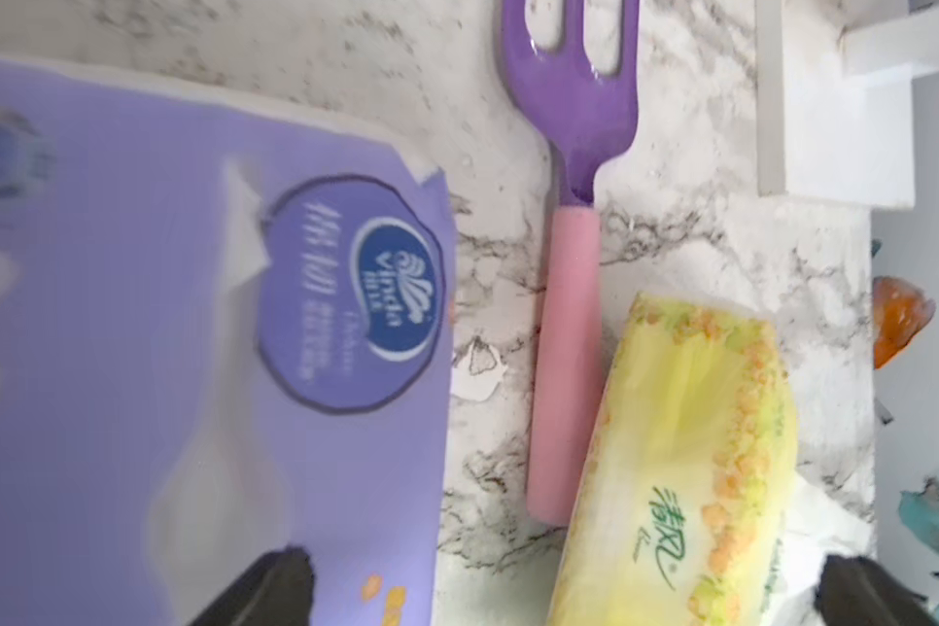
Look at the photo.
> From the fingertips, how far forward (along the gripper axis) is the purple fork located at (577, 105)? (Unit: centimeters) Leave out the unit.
18.1
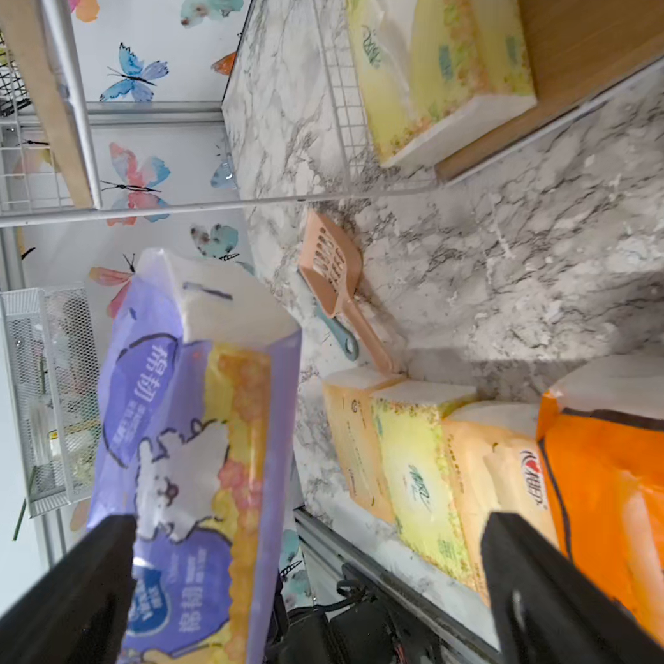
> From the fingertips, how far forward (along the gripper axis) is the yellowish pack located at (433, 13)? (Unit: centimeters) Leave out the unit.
20.1
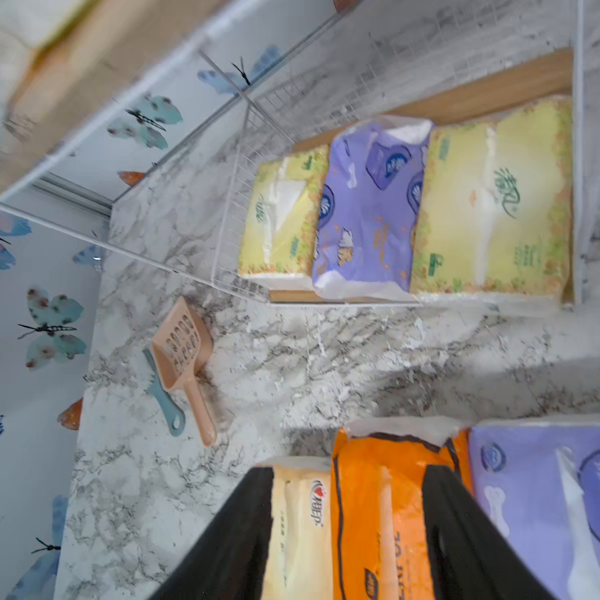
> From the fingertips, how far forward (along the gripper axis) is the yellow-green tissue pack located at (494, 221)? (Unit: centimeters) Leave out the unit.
15.1
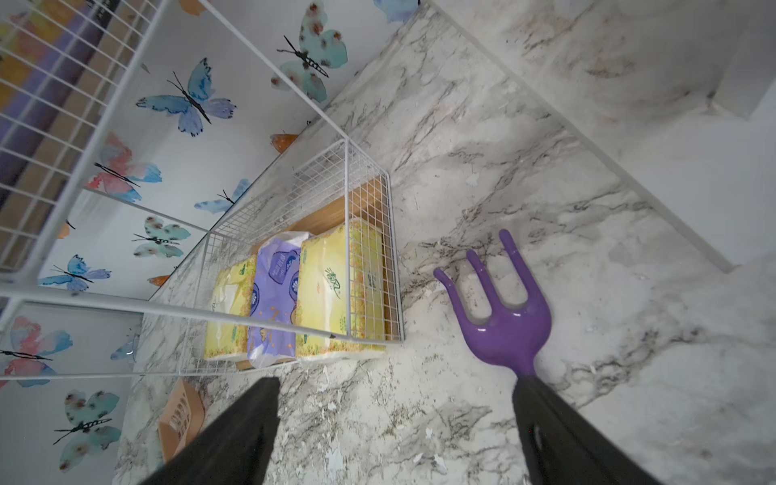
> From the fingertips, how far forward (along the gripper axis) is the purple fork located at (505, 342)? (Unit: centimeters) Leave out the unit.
9.3
